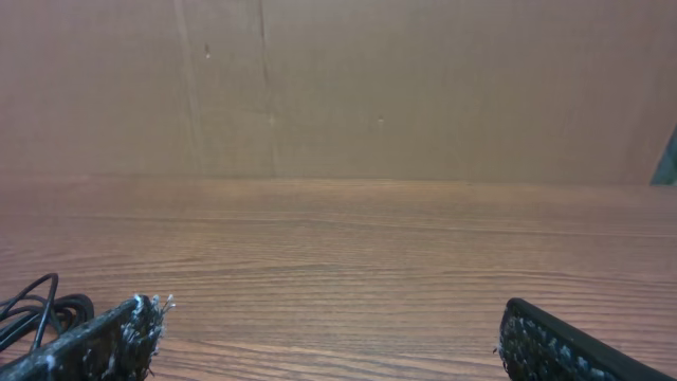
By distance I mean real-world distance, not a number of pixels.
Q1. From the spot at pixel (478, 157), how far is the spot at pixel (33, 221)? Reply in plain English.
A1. 73 cm or so.

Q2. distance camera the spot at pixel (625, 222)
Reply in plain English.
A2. About 48 cm from the camera.

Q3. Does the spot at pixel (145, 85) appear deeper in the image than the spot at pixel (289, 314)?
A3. Yes.

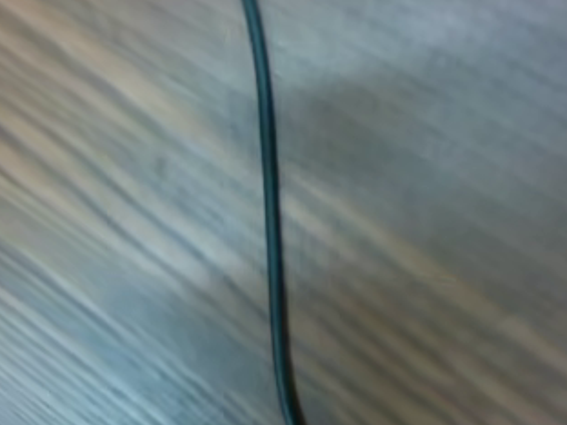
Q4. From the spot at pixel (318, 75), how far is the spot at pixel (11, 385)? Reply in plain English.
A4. 14 cm or so.

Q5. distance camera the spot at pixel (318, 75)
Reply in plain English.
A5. About 17 cm from the camera.

